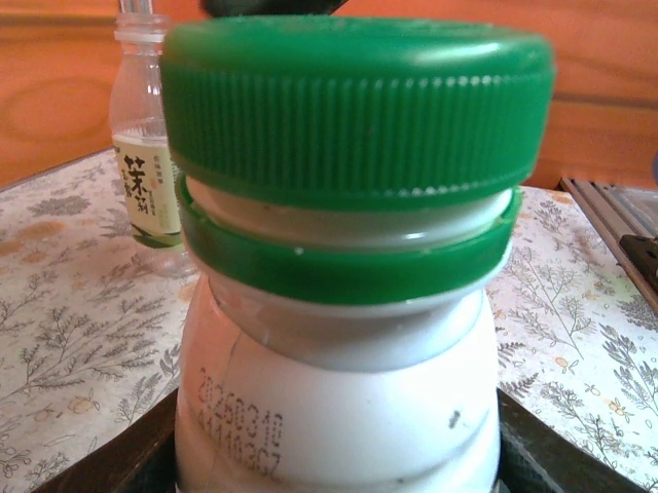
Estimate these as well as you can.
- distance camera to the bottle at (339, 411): 5 centimeters
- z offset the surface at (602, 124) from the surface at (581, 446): 36 centimeters
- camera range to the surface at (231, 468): 6 centimeters
